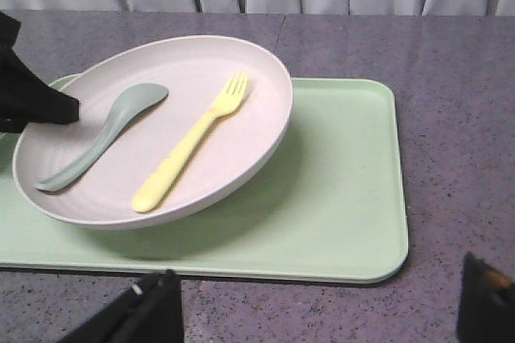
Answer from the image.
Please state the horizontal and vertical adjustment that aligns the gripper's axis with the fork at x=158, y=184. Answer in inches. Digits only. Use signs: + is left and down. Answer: [5.0, 3.0]
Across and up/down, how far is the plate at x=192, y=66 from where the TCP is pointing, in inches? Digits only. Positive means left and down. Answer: [4.8, 0.0]
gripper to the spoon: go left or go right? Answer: left
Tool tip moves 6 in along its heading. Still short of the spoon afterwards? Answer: Yes
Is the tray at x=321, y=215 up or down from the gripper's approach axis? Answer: down
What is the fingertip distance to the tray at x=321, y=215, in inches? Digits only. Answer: 10.6
